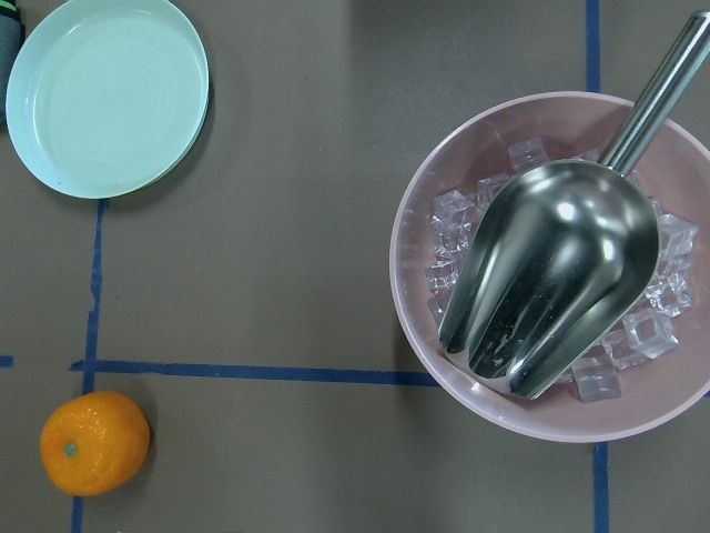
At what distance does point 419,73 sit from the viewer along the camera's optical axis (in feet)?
1.369

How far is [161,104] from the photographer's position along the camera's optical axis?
0.444m

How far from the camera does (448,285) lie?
35.9 cm

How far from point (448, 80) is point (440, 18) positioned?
0.177ft

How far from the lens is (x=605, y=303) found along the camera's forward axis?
298mm

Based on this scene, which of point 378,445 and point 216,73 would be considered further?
point 216,73

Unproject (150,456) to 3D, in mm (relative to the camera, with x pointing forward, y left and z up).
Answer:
(413, 166, -155)

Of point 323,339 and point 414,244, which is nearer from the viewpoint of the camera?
point 414,244

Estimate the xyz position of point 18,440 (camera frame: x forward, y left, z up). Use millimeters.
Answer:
(431, 286, -148)

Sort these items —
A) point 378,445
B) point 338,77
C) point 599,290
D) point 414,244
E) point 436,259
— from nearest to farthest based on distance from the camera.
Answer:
point 599,290
point 414,244
point 436,259
point 378,445
point 338,77

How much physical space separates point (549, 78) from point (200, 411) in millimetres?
383

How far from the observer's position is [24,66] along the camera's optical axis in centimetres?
45.4

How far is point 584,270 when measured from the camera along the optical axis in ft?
0.982

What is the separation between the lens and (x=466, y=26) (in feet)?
1.366

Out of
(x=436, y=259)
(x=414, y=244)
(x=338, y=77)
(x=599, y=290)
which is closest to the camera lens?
(x=599, y=290)

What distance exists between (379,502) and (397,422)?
60mm

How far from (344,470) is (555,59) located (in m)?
0.359

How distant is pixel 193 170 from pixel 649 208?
34.0 cm

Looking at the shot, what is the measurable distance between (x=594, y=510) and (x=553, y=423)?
113mm

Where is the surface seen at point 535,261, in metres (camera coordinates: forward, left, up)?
(0.305, -0.106, 0.002)

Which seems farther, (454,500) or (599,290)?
(454,500)

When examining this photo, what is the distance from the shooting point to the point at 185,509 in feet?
1.327

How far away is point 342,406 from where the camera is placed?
397 millimetres
